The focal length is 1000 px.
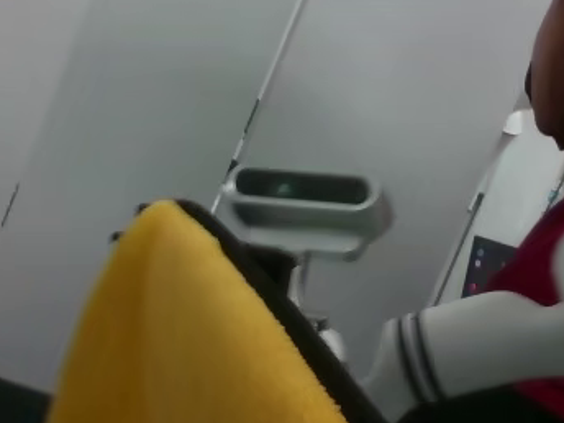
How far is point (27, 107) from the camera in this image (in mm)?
875

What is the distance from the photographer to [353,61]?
1.315m

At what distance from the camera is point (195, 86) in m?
1.195

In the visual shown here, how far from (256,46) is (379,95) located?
211 mm

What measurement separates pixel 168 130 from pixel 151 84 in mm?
60

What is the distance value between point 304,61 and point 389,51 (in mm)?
121

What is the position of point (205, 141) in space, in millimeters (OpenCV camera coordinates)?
(-93, -85, 1220)

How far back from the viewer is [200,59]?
46.89 inches

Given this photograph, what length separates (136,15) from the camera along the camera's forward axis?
1142 mm

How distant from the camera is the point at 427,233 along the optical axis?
1427 millimetres

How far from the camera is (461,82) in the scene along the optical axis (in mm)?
1382

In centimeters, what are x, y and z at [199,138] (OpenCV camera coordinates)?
(-10.1, -8.9, 121.4)

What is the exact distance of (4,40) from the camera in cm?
84.9

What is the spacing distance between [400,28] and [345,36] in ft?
0.262

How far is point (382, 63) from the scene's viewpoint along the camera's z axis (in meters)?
1.331

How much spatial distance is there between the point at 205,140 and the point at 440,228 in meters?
0.397

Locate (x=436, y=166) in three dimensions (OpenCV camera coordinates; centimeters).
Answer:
(21.4, -6.3, 140.3)
